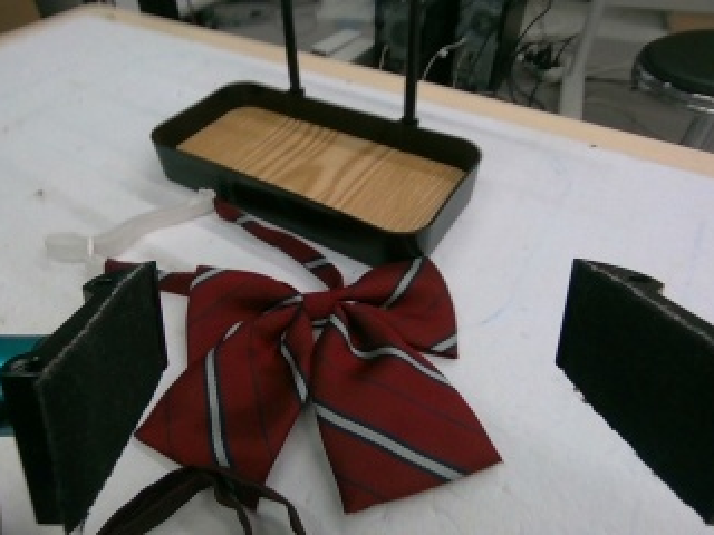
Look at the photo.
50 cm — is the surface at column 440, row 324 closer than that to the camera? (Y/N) Y
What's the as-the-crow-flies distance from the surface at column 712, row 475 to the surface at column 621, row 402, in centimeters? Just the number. 1.8
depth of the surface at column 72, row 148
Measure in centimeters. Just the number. 35.2
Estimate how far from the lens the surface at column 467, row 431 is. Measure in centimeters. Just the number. 19.1
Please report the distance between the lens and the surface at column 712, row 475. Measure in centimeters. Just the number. 7.1
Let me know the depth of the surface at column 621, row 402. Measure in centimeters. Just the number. 8.9
